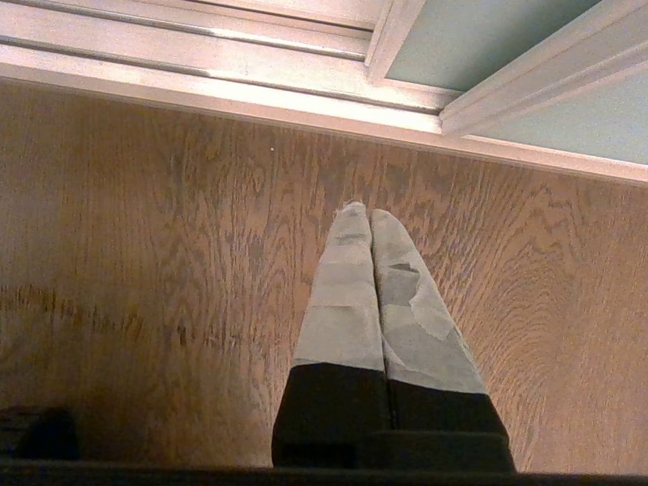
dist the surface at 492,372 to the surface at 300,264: 28.3 cm
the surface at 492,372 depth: 55.2 cm
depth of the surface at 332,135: 50.8 cm
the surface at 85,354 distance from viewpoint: 53.6 cm
